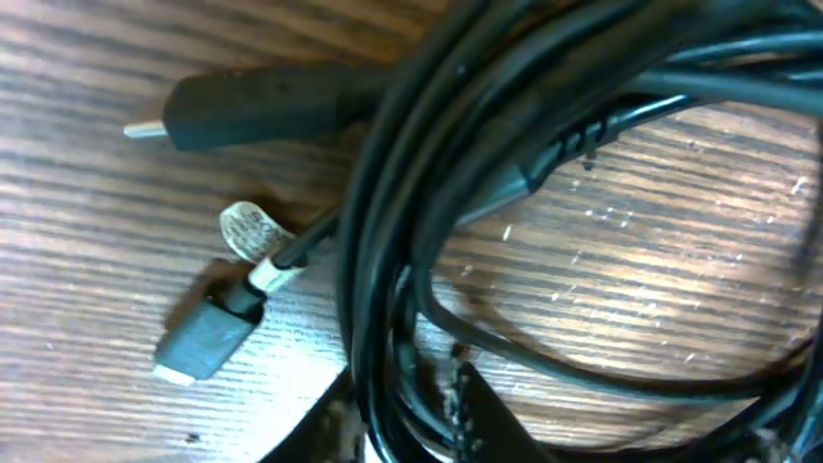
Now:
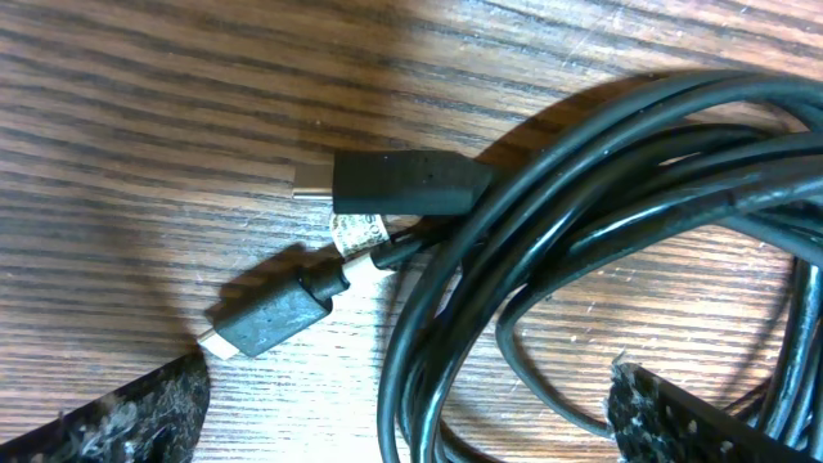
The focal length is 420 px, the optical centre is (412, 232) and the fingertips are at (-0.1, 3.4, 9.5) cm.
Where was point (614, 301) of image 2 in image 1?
[603, 252]
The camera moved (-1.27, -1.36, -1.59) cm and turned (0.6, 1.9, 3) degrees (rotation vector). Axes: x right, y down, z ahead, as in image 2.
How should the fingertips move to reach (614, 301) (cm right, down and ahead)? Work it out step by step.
Same point in image 1: (603, 252)
Lens distortion: small
Without the rotation = (603, 252) rotated by (-0.6, -1.9, -3) degrees = (587, 247)
Parallax in y = 247 − 301 = -54 px
Pixels from centre = 247 − 232 = 15 px
Depth = (focal length × move down − pixels from centre × move ahead) / parallax = (420 × (-1.36) − 15 × (-1.59)) / (-54) = (-571.2 − (-23.85)) / (-54) = -547.35 / (-54) = 10.1 cm
Right of the camera = (x − centre x) × depth / focal length = (614 − 412) × 10.1 / 420 = 4.9 cm
Down from the camera = (y − centre y) × depth / focal length = (301 − 232) × 10.1 / 420 = 1.7 cm
From the fingertips = (right, down, depth) − fingertips = (4.9, 1.7, 10.1) − (-0.1, 3.4, 9.5) = (5.0, -1.7, 0.6) cm
Would closing now pinch that exact spot? maybe
